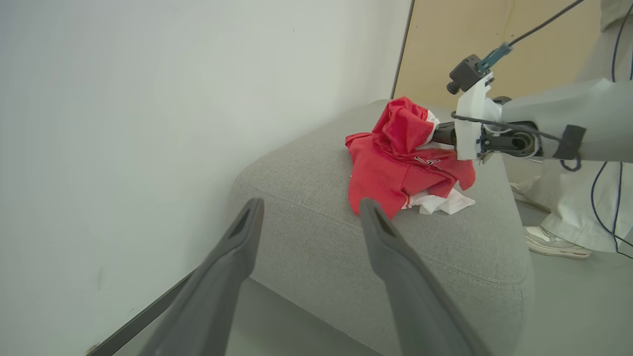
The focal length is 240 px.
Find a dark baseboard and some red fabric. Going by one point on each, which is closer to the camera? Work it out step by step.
Dark baseboard: pixel (130, 329), depth ≈ 48.3 cm
Red fabric: pixel (396, 171), depth ≈ 35.5 cm
Depths: 35.5 < 48.3
Answer: red fabric
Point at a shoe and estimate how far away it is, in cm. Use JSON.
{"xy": [546, 244], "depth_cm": 78.7}
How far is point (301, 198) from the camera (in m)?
0.416
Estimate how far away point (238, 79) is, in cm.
52.0
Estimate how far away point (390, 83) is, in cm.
156.0
